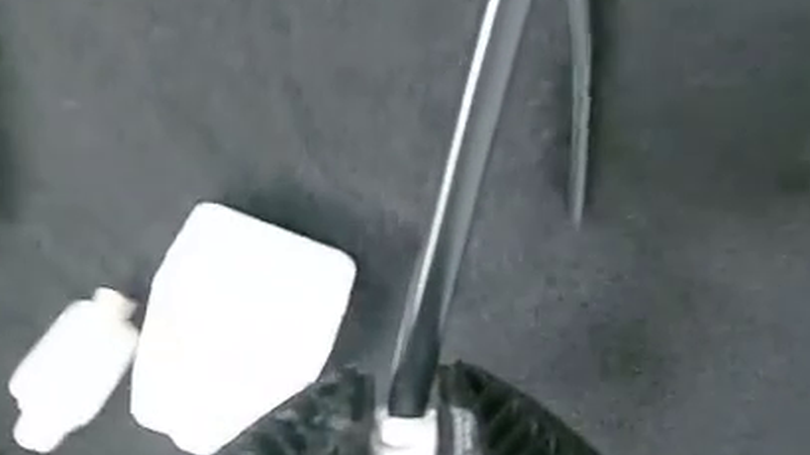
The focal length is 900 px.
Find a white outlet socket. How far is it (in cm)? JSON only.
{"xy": [234, 323], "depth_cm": 15.7}
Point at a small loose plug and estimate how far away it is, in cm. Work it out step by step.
Location: (68, 366)
Endpoints: (38, 342), (107, 398)
Size in the image = √((107 − 38)² + (398 − 342)²) = 89 px
Actual size ≈ 1.7 cm
Depth = focal length × actual size / size in the image = 900 × 1.7 / 89 = 17.2 cm
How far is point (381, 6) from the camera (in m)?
0.13
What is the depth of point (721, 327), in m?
0.16
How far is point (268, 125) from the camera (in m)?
0.14
